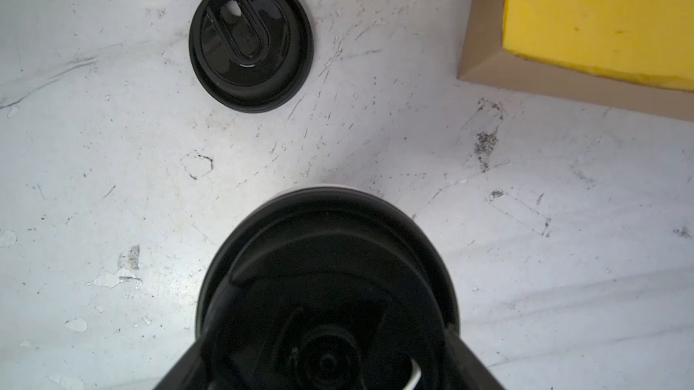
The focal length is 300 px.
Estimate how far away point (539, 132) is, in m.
0.22
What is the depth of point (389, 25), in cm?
21.6
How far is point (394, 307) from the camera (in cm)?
8.2
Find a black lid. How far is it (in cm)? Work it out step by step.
Pixel: (250, 38)
Edges: (189, 44), (313, 44)
Apparent size = 313 - 189 = 124 px
Actual size ≈ 8.5 cm
Depth = focal length × actual size / apparent size = 300 × 8.5 / 124 = 20.6 cm
